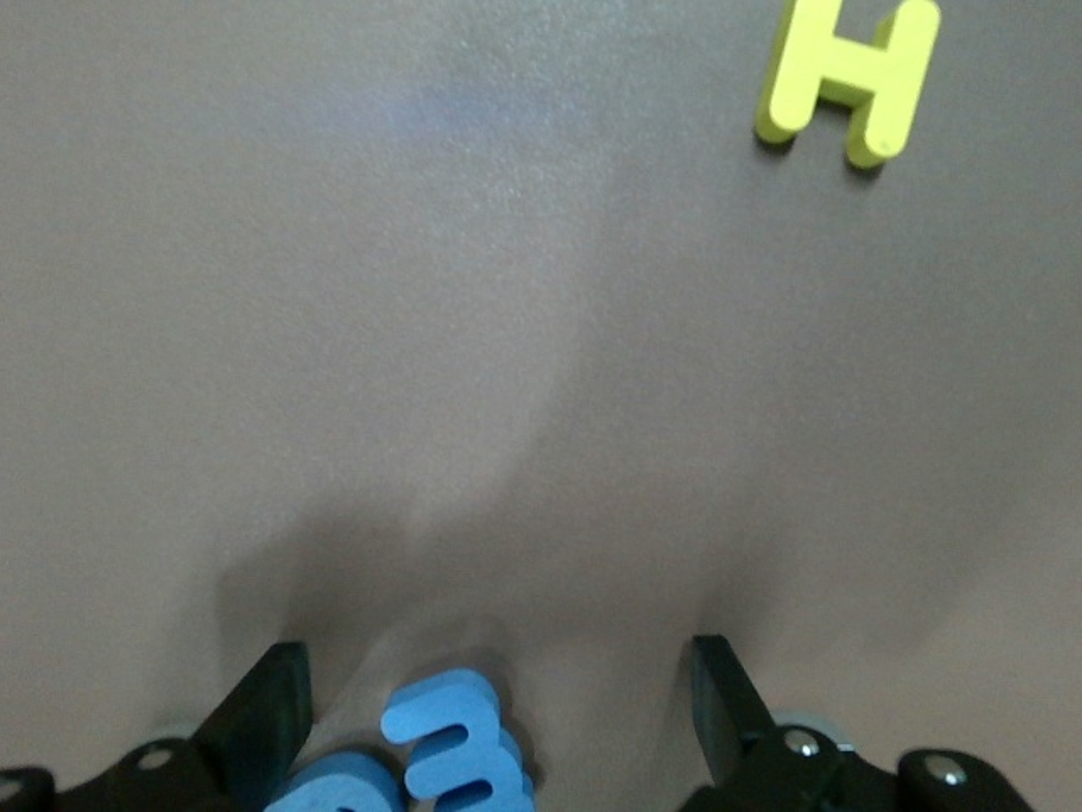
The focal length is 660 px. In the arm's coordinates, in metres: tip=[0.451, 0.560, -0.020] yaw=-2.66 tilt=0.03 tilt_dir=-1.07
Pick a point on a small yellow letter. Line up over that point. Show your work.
Small yellow letter: pixel (876, 80)
Going straight down, the gripper lands at: (501, 647)
Offset right in the image ≈ 0.079 m
Offset up in the image ≈ 0.127 m
Image right, in the arm's axes = (cos(yaw), sin(yaw)) = (cos(-2.66), sin(-2.66)) = (-0.886, -0.463)
Image up, in the arm's axes = (-sin(yaw), cos(yaw)) = (0.463, -0.886)
Move = offset right · image right + offset up · image up = 0.079 · (-0.886, -0.463) + 0.127 · (0.463, -0.886) = (-0.011, -0.149) m
Target = tip + move = (0.451, 0.560) + (-0.011, -0.149) = (0.440, 0.411) m
Distance to move = √((-0.011)² + (-0.149)²) = 0.149 m
Lined up before the move (within 0.02 m)? 0.149 ≥ 0.02, so no
